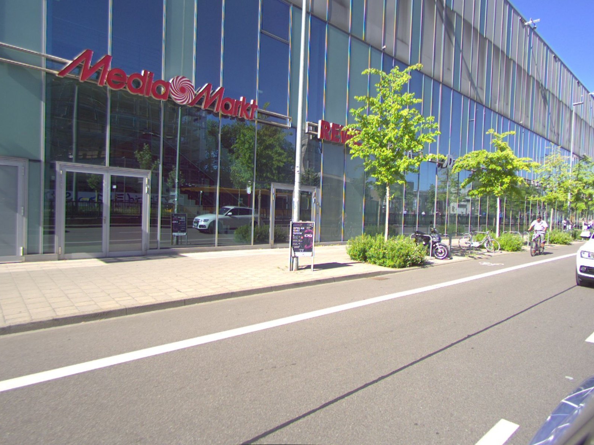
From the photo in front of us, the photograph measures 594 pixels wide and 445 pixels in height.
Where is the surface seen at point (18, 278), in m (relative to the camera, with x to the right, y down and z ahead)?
(-5.41, 1.04, 6.91)

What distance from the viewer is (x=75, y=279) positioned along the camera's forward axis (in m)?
7.07

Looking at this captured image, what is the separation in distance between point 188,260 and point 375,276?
5.12 m

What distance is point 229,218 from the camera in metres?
22.7

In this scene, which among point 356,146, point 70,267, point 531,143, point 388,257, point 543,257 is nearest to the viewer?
point 70,267

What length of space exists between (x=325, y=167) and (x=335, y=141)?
1.32 metres

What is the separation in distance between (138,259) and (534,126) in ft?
118

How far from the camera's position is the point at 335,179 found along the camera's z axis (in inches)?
646

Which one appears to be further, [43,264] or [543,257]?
[543,257]

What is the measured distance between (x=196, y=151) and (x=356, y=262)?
19.9 feet

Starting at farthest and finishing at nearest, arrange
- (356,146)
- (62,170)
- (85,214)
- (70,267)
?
(85,214)
(356,146)
(62,170)
(70,267)

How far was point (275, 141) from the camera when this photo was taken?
17.2m

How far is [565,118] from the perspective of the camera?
40.3m

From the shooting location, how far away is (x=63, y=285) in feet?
21.8

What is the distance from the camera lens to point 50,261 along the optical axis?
345 inches

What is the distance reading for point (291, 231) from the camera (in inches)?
374

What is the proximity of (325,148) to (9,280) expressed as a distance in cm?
1205

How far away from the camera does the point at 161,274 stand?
804cm

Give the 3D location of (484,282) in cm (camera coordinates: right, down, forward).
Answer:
(455, 140, 925)

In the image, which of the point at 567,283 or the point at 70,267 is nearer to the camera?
the point at 70,267

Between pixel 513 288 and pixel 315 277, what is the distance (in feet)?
14.4

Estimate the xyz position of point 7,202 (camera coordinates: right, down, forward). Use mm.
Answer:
(-6827, -453, 8339)

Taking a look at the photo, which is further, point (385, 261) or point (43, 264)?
point (385, 261)
